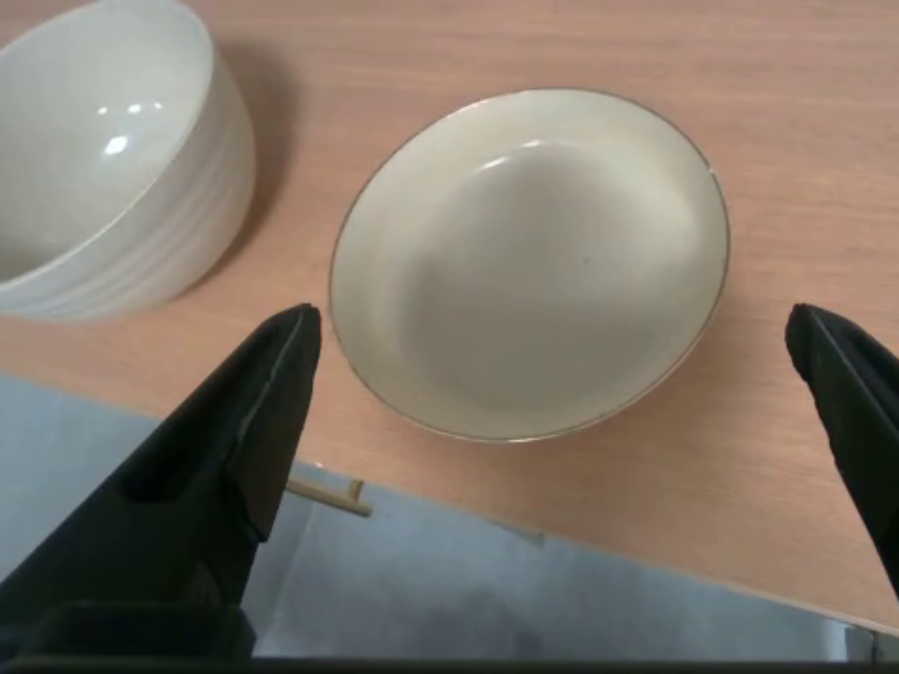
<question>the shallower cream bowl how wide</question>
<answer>15.3 cm</answer>
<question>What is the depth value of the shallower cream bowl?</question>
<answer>Estimated at 24.4 cm.</answer>
